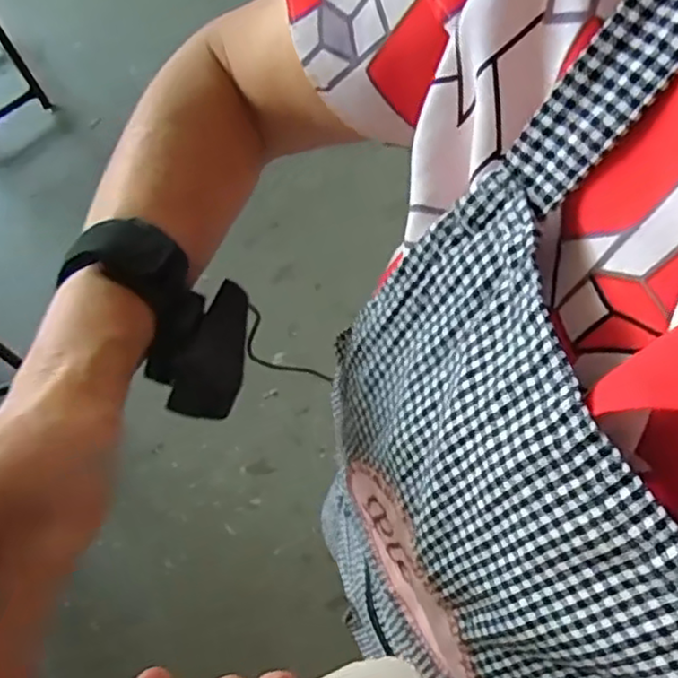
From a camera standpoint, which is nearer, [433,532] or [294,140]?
[433,532]

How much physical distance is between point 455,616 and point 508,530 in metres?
0.051

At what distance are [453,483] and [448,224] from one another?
3.28 inches

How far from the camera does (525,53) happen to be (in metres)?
0.210

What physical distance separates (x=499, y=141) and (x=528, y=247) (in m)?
0.040

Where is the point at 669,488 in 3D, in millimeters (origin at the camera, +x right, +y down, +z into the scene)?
(85, 39, 179)

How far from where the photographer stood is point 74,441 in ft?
0.730

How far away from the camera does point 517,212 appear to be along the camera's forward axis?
0.677ft

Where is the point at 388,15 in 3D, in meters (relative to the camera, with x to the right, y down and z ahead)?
(0.018, -0.117, 0.261)

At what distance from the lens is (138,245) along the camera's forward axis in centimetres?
27.2

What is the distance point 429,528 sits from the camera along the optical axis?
0.747ft

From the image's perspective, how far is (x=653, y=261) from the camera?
18.3cm

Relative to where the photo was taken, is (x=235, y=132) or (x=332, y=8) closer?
(x=332, y=8)

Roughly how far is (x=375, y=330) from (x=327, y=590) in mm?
1058

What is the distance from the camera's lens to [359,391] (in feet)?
0.923

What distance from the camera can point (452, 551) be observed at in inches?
8.68

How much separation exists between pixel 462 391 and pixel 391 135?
14.0cm

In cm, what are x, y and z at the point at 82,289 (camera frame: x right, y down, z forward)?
(-10.0, -1.9, 26.3)

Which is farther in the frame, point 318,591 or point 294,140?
point 318,591

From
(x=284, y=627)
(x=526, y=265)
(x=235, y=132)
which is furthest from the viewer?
(x=284, y=627)

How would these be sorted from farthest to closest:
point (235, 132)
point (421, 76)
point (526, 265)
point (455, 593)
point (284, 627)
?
point (284, 627) > point (235, 132) > point (421, 76) > point (455, 593) > point (526, 265)

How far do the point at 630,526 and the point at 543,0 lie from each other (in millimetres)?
146

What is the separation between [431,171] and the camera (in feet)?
0.795
